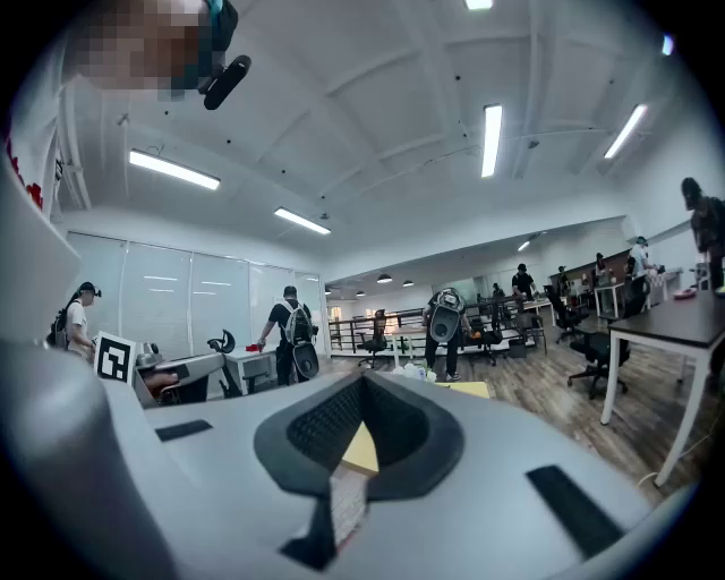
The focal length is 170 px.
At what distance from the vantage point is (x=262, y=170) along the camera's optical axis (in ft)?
7.772

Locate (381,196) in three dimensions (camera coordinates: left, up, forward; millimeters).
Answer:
(-433, 2129, 3673)

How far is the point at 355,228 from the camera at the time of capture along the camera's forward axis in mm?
4510

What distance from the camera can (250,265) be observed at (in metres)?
3.132

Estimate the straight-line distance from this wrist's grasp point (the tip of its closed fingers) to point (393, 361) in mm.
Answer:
3680

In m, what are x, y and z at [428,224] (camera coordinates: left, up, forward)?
(-1.468, 1.409, 3.525)

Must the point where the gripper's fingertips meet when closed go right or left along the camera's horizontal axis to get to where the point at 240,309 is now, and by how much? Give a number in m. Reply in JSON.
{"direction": "left", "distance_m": 2.277}

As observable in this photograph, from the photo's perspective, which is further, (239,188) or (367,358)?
(367,358)

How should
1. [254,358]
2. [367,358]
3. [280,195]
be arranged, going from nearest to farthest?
[254,358] < [280,195] < [367,358]

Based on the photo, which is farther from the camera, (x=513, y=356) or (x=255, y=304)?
(x=255, y=304)

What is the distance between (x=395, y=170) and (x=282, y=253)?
3.087m

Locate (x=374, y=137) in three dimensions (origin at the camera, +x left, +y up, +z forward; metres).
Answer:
(-0.191, 2.417, 2.215)

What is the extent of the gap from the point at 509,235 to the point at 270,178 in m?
4.644

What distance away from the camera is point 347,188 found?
3.319 metres

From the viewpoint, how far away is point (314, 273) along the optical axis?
4517 mm

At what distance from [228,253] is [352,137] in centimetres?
304.5

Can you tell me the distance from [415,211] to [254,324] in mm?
4227

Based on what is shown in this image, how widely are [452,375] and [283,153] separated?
14.184 ft

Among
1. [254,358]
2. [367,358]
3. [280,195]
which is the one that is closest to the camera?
[254,358]

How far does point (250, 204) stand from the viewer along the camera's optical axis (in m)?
2.987

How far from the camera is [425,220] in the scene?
3570 mm

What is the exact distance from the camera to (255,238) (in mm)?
3335

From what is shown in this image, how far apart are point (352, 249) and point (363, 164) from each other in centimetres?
216.4

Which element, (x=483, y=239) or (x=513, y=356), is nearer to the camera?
(x=513, y=356)

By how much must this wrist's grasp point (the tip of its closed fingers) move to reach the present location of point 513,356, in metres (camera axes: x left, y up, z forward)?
(-2.503, -1.070, 2.061)

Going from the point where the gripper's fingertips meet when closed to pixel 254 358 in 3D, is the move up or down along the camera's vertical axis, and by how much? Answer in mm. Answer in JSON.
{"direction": "down", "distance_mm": 853}

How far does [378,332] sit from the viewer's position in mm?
3345
